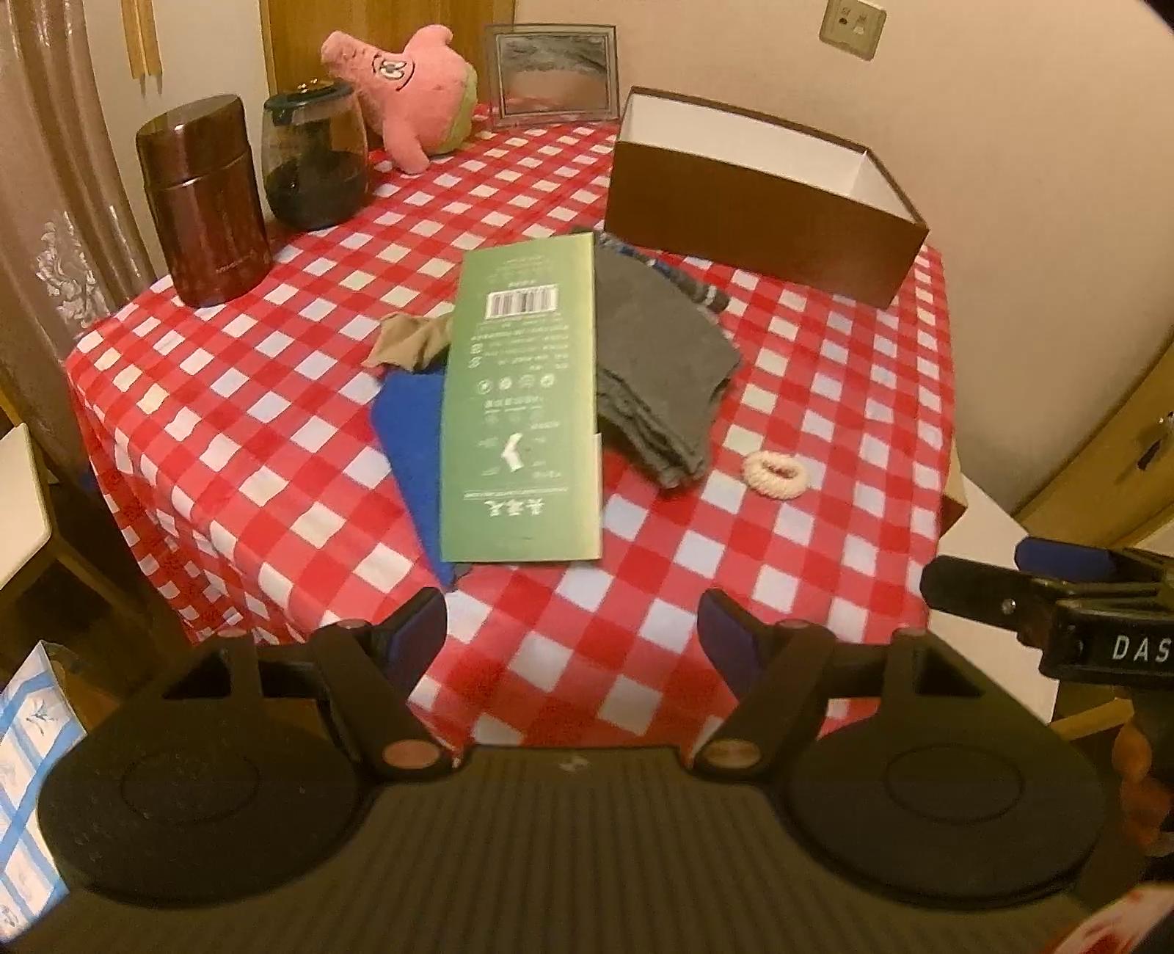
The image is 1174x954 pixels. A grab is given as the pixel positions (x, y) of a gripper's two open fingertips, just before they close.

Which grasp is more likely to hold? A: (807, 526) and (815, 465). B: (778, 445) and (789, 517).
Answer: B

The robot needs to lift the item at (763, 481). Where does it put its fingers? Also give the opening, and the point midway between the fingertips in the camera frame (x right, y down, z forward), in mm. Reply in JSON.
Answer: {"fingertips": [[768, 448], [777, 512]], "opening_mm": 57, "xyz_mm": [143, 9, 371]}

